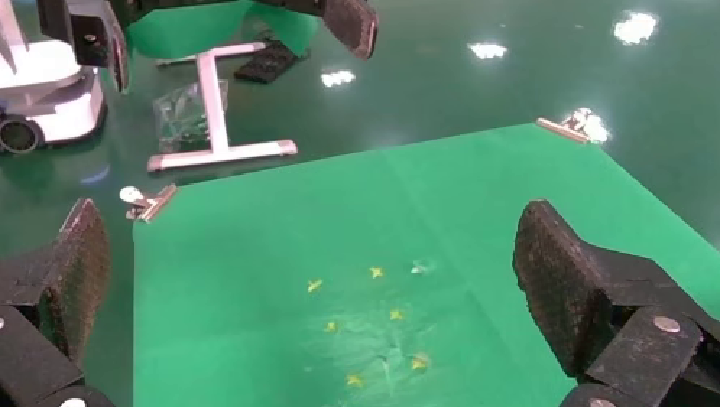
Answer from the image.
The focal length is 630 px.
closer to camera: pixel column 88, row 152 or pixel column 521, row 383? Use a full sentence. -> Weighing pixel column 88, row 152 against pixel column 521, row 383 for camera distance, the nearer is pixel column 521, row 383.
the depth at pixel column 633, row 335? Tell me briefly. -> Pixel column 633, row 335 sits 0.3ft from the camera.
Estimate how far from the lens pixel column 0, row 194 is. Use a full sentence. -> As far as I can tell, pixel column 0, row 194 is 6.8ft from the camera.
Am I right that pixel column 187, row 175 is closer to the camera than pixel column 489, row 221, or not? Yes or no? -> No
